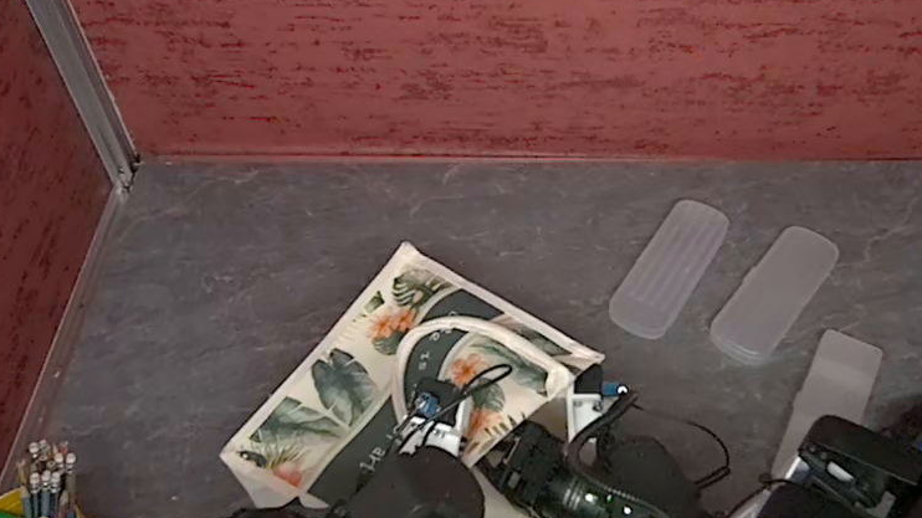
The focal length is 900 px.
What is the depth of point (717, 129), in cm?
122.6
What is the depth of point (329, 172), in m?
1.215
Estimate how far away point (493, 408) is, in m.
0.776
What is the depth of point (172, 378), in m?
1.026
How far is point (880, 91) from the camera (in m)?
1.173
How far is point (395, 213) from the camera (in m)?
1.183
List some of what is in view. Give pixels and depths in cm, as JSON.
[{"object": "frosted translucent pencil case", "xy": [763, 311], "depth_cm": 107.6}]
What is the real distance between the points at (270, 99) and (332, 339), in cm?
42.5
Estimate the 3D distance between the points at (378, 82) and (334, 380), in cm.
44.2
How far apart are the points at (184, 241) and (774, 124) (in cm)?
79.3
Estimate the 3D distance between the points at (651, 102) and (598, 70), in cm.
9.0
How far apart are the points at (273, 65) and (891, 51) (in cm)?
77.5
